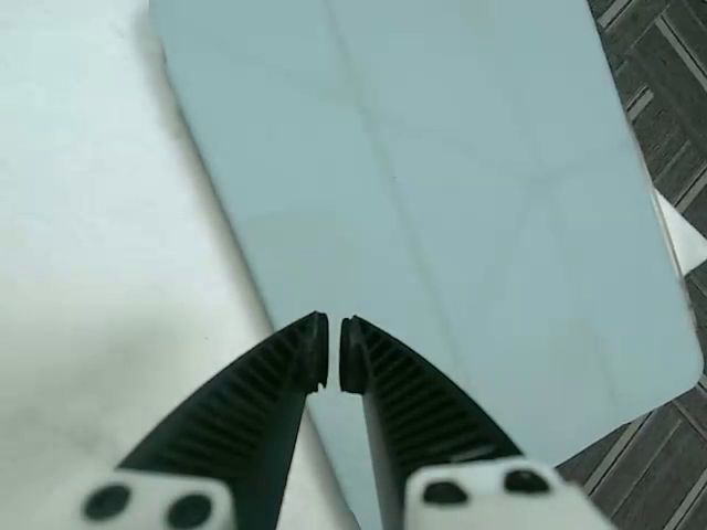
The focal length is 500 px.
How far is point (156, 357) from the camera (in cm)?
20.1
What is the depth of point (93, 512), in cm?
7.1
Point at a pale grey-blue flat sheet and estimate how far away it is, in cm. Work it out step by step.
Location: (442, 221)
Opposite edges: (251, 269), (632, 132)
Apparent span = √((632 − 251)² + (269 − 132)²) = 405 px
Actual span ≈ 18.9 cm
Distance from the camera = focal length × actual span ÷ apparent span = 500 × 18.9 ÷ 405 = 23.3 cm
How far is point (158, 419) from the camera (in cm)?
20.2
